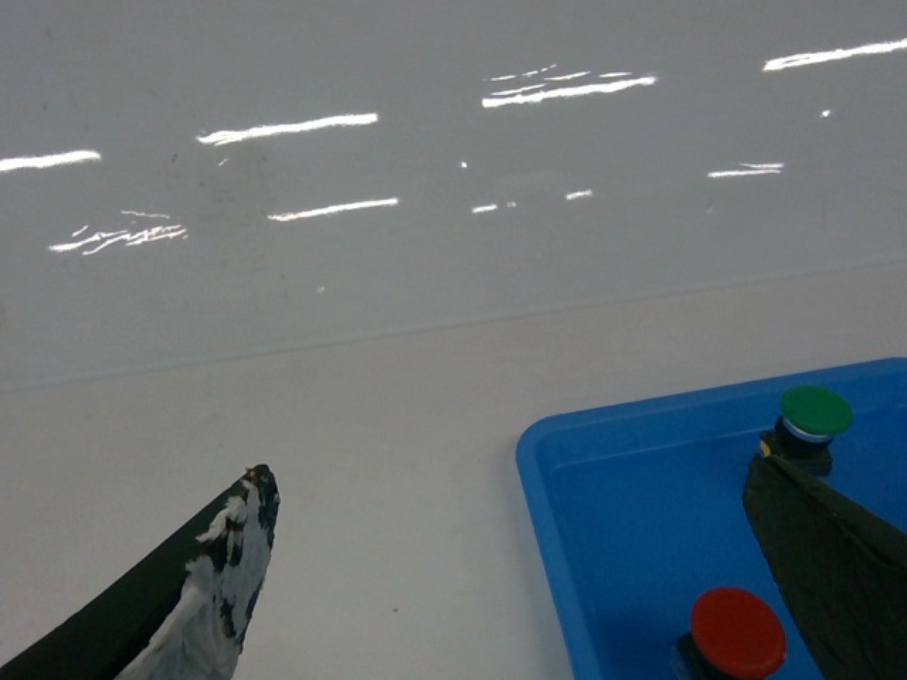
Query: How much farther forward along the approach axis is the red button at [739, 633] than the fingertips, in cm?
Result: Around 6.9 cm.
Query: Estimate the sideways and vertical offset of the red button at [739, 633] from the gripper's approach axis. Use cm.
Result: 10.5 cm right, then 15.0 cm down.
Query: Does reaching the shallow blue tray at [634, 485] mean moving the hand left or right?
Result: Right.
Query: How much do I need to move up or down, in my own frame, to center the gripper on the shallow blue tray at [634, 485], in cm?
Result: 20.2 cm down.
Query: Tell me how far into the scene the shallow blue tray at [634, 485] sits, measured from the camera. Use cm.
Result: Around 38.6 cm.
